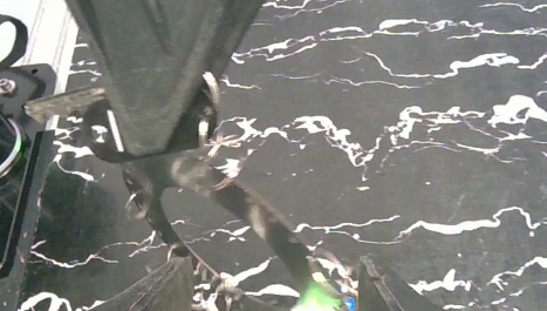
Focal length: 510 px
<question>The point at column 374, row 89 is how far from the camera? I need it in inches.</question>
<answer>about 15.7 in</answer>
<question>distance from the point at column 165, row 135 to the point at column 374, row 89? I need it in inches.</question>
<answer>about 10.4 in</answer>
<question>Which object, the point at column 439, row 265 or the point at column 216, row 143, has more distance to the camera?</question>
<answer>the point at column 216, row 143</answer>
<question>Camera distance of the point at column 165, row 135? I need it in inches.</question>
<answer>about 6.5 in</answer>
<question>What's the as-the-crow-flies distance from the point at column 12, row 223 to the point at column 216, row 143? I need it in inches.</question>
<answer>about 6.1 in</answer>
